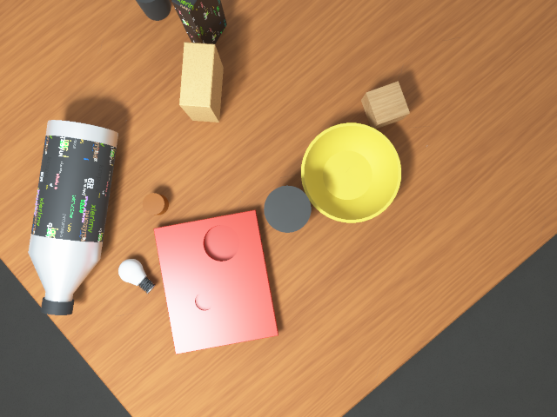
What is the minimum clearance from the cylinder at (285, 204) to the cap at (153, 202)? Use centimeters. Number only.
10.4
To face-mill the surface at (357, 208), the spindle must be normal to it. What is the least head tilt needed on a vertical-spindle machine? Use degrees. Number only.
49
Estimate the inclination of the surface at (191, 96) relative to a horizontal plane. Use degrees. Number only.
0
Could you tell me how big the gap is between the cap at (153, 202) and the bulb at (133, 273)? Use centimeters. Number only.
5.0
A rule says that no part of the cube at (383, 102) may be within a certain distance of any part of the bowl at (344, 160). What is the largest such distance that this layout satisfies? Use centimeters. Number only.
0.5
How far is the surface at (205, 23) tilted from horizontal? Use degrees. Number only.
90
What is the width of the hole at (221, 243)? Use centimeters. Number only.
3.8
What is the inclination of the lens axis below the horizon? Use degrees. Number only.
89
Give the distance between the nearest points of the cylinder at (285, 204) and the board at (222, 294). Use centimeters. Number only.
0.9
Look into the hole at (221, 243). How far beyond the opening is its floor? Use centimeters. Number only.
0.9
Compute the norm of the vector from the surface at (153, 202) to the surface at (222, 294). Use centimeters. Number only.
11.9
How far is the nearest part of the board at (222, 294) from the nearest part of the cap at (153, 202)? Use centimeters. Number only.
1.3
